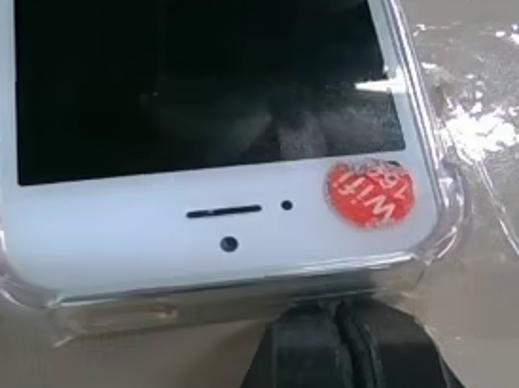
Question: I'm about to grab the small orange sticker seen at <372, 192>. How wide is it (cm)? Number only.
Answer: 1.1

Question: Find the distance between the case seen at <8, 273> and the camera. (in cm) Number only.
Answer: 8.9

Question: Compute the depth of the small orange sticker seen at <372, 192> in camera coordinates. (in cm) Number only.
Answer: 9.5

